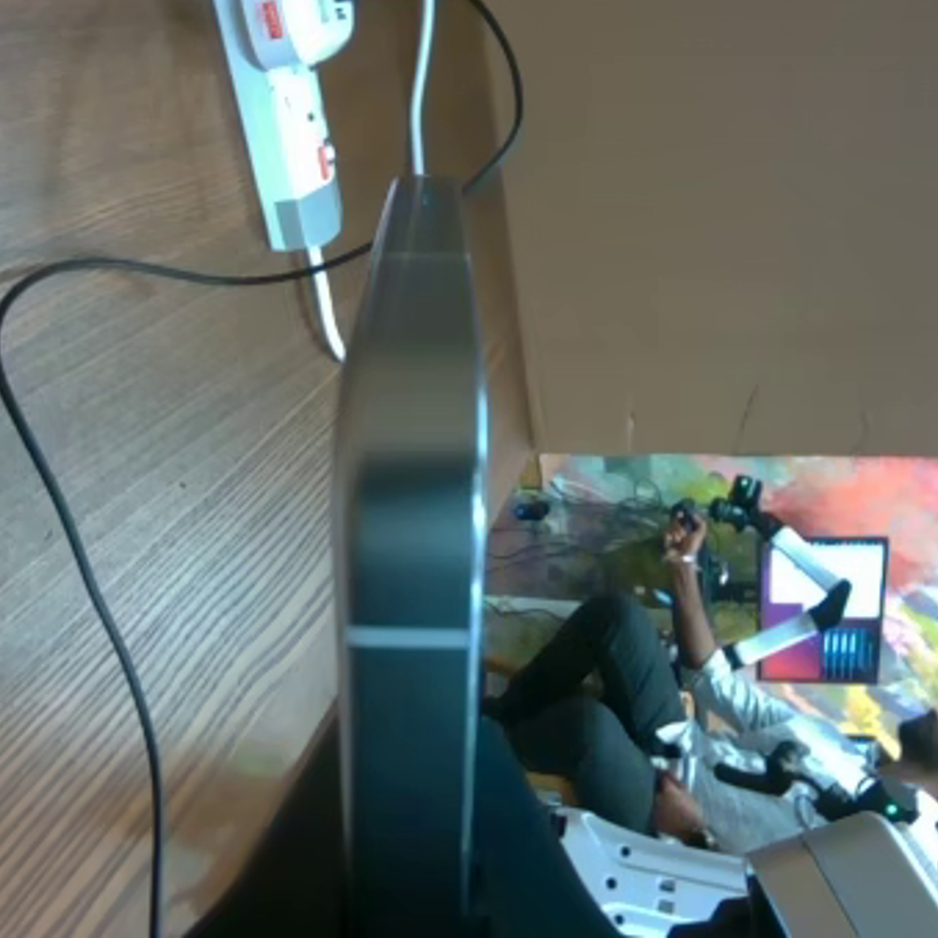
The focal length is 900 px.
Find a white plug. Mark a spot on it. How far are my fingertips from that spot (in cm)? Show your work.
Where the fingertips would meet: pixel (407, 760), depth ≈ 9.5 cm
White plug: pixel (300, 23), depth ≈ 44.4 cm
Ahead = object depth - fingertip depth = 44.4 - 9.5 = 34.9 cm
Right of the fingertips ≈ -5.7 cm
Down from the fingertips ≈ -24.2 cm
Total distance = sqrt(ahead^2 + right^2 + down^2) = sqrt(34.9^2 + (-5.7)^2 + (-24.2)^2) = 42.9 cm
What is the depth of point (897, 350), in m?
0.833
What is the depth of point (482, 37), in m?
0.830
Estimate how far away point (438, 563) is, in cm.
5.7
